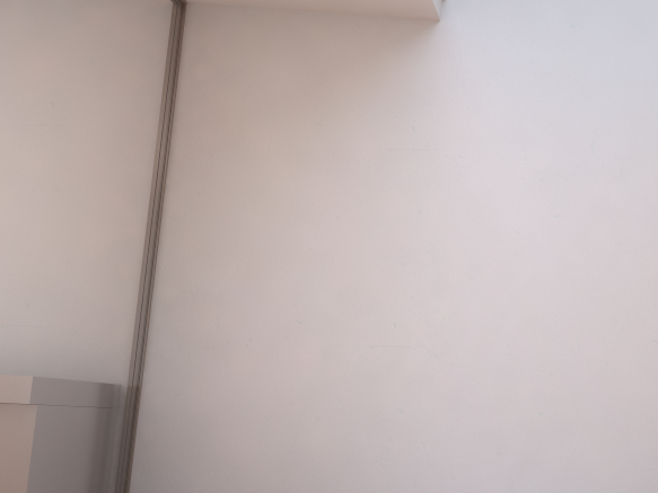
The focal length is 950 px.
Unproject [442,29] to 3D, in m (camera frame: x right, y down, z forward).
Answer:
(0.48, -0.97, 4.47)

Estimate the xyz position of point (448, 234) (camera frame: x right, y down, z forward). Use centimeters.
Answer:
(50, -6, 428)

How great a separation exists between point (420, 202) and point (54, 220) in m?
1.38

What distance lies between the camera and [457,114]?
4.38 m

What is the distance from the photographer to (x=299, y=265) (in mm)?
4424

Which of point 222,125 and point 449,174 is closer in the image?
point 449,174

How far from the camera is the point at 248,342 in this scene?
4.41 m

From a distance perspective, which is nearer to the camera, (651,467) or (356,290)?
(651,467)

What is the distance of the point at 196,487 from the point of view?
14.3 ft

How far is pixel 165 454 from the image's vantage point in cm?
441

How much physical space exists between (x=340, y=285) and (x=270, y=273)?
0.30m

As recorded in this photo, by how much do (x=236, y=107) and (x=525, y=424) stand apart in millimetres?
1905

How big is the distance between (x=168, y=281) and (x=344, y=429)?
1.00 metres

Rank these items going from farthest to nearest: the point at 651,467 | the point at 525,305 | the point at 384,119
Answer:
the point at 384,119 → the point at 525,305 → the point at 651,467

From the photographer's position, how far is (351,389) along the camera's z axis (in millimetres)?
4260

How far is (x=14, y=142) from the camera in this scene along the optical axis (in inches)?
143

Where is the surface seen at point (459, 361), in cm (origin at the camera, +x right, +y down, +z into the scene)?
(54, 49, 416)

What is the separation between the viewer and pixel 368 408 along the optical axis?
13.9 feet

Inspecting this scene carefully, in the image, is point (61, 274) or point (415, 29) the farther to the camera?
point (415, 29)

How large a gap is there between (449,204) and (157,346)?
1370 mm

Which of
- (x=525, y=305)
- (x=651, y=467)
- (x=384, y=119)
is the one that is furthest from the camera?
(x=384, y=119)

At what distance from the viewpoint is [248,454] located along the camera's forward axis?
4.32 metres

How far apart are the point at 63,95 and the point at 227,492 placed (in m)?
1.68
